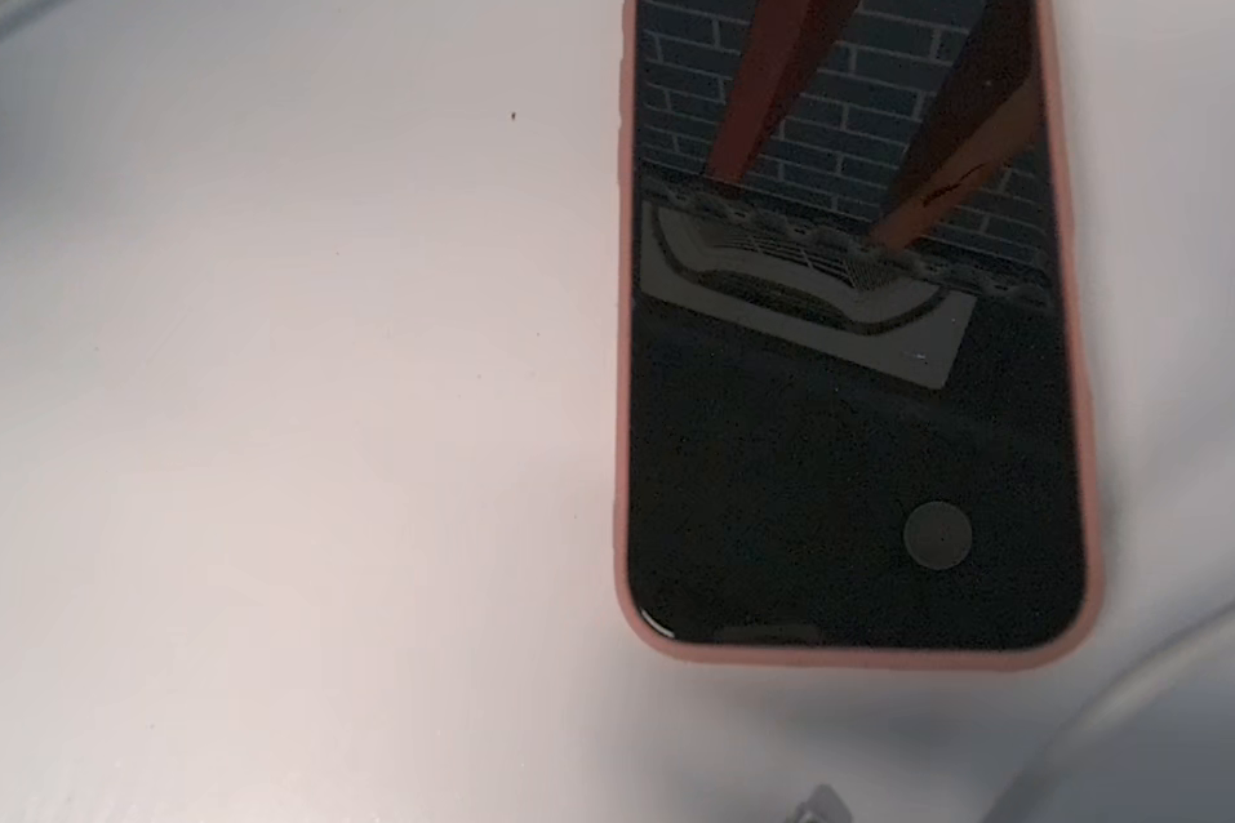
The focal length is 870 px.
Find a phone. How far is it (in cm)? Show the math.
Pixel: (856, 417)
Edges: (623, 238), (1069, 238)
Apparent size = 1069 - 623 = 446 px
True size ~ 7.5 cm
Depth = focal length * true size / apparent size = 870 * 7.5 / 446 = 14.6 cm
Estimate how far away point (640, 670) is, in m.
0.150
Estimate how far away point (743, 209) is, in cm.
15.8
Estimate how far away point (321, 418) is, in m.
0.174
